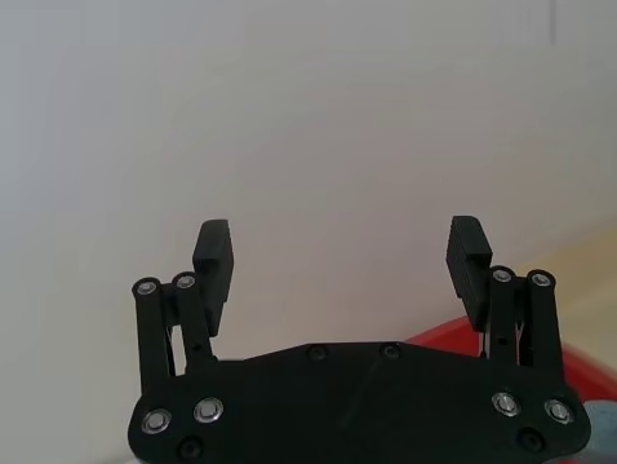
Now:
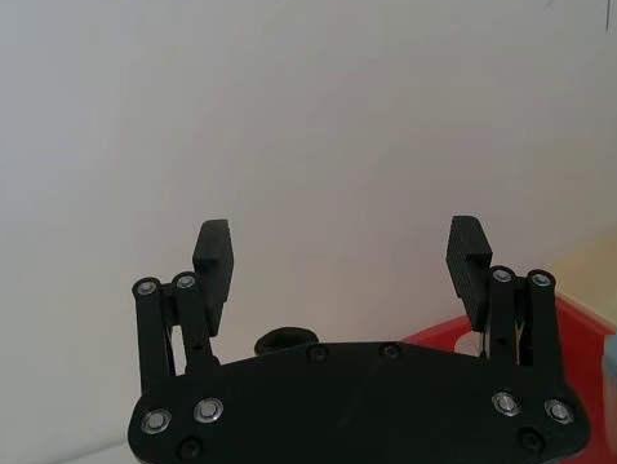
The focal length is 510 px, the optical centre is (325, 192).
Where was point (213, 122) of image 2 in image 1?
[150, 134]
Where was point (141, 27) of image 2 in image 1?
[66, 31]
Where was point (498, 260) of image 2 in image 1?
hidden
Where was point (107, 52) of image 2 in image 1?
[28, 58]
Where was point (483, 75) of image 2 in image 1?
[434, 85]
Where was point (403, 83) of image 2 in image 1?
[352, 93]
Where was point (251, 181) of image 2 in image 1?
[192, 197]
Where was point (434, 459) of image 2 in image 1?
on the gripper
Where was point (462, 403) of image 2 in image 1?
on the gripper
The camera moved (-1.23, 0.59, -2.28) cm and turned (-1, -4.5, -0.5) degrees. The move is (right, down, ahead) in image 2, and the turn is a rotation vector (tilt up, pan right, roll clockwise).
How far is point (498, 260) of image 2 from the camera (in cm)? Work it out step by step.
Match in image 1: hidden, so can't triangulate
Depth ≈ 60.8 cm
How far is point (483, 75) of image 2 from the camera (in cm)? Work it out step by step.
Match in image 1: (434, 85)
Lens distortion: small
Corrected for the turn = (434, 85) rotated by (1, 4.5, 0.5) degrees = (478, 75)
Shift in x = 478 - 483 = -5 px, too small to triangulate
Depth ≈ 51.7 cm
